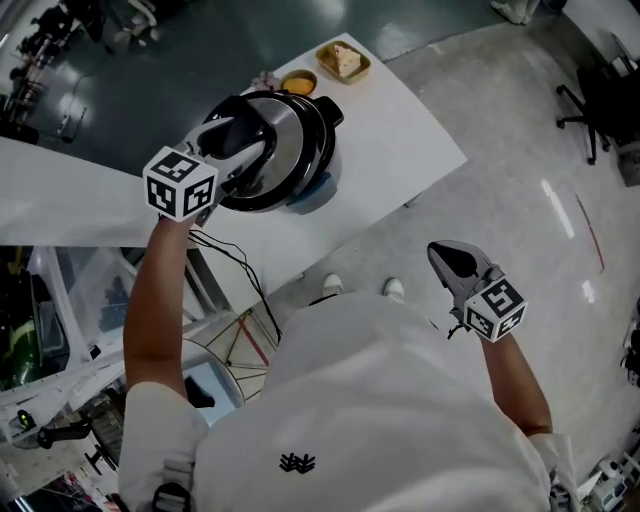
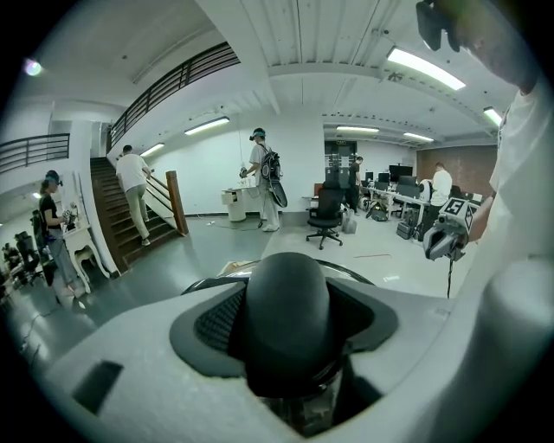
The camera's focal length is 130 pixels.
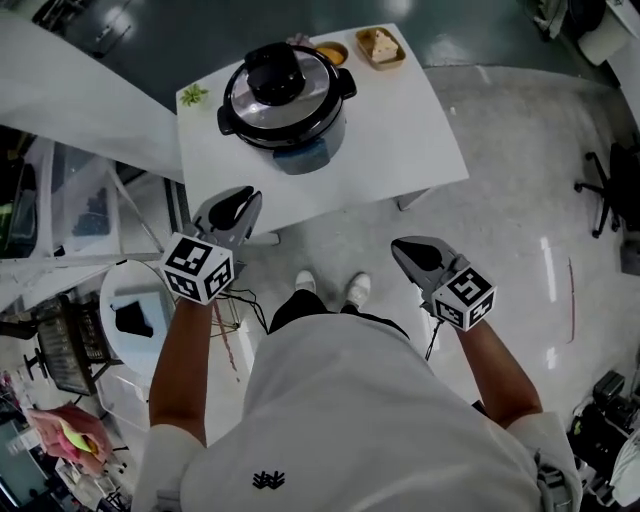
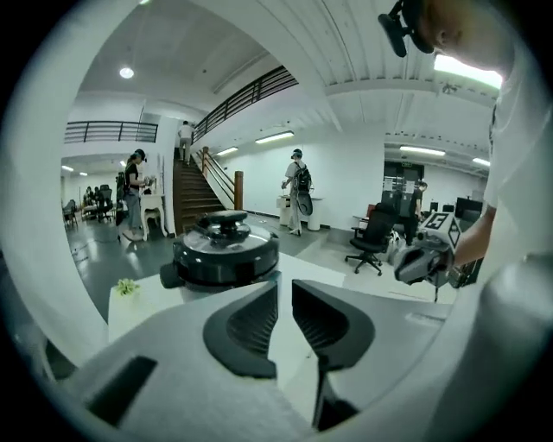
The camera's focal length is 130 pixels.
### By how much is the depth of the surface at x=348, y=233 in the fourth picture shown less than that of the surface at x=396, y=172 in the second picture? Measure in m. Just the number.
1.2

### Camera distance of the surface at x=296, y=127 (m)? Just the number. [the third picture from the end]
2.6

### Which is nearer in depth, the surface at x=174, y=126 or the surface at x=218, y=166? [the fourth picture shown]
surface at x=174, y=126

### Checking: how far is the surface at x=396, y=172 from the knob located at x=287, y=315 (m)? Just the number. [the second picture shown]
6.4

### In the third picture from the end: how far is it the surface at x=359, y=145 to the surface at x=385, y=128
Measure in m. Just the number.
1.5

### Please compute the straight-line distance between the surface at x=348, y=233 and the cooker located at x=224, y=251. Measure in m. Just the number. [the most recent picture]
3.1

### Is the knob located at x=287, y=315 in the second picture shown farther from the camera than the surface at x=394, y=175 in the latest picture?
no

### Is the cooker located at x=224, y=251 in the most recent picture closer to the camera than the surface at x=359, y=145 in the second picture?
yes

